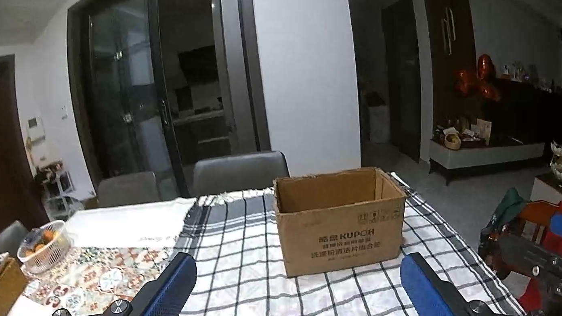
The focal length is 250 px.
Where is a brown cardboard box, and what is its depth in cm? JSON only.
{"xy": [342, 220], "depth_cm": 41.3}
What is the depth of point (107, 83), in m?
1.380
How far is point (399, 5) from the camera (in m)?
2.336
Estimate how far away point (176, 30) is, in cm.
288.3
